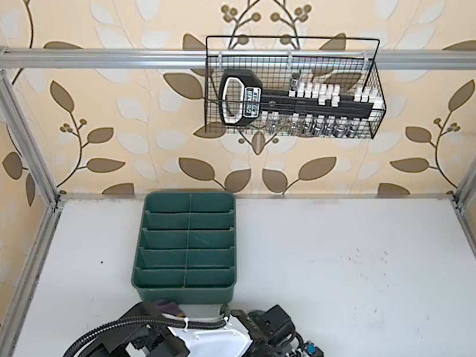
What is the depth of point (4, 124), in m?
1.049
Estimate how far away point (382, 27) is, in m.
0.897
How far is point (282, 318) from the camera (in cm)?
76.5
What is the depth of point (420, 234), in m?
1.158
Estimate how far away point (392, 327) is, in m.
0.972
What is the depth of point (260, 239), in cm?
114.6
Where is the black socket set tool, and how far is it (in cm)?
(243, 100), 85.2 cm
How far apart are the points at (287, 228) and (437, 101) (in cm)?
48.1
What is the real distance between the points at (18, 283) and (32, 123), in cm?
40.6
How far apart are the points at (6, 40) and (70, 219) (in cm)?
46.3
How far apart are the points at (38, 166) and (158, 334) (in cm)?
81.7
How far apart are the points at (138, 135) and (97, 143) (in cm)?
11.5
